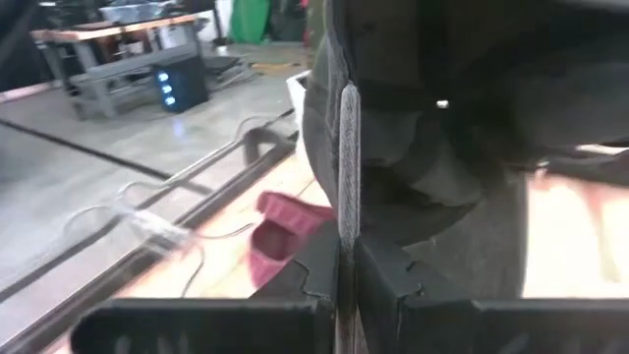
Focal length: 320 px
The spot at pixel (x=233, y=170) lies at roughly 2.25m from the camera.
The spot at pixel (x=85, y=179) lies at roughly 2.27m from the camera.
The spot at pixel (x=88, y=42) lies at roughly 2.71m from the camera.
The spot at pixel (x=40, y=333) lies at roughly 0.30m from the camera.
The spot at pixel (x=285, y=47) lies at roughly 5.20m from the camera.
The spot at pixel (x=98, y=121) lies at roughly 3.18m from the camera.
